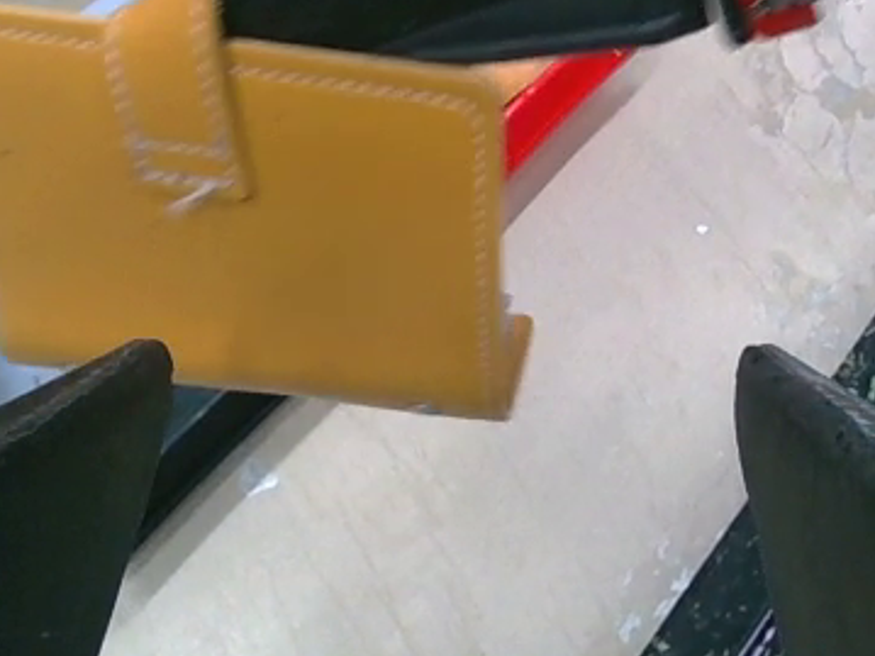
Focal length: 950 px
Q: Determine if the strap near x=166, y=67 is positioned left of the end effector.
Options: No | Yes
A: Yes
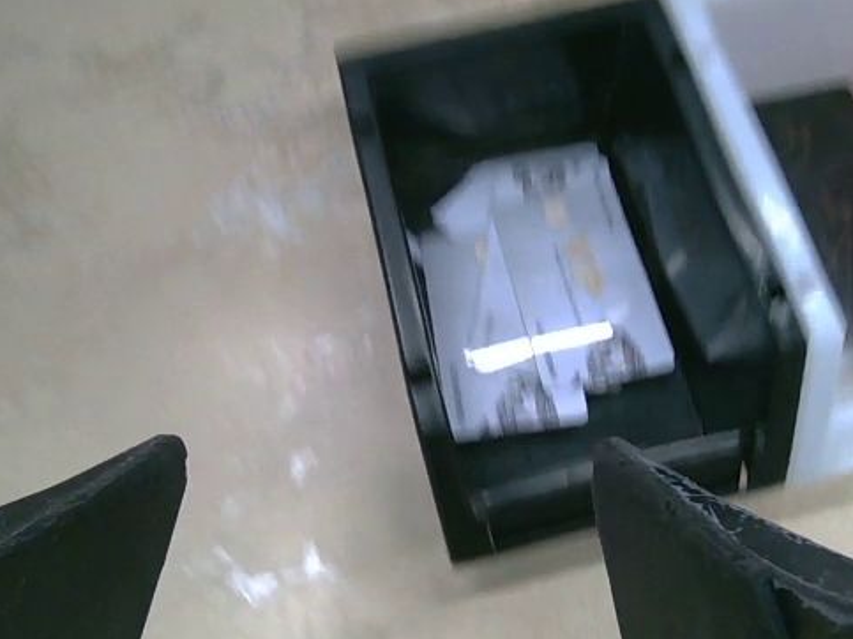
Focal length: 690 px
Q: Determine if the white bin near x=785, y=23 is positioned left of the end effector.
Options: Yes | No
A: No
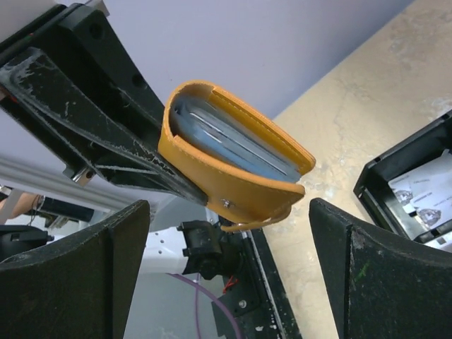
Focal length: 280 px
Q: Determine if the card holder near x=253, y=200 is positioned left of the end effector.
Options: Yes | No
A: No
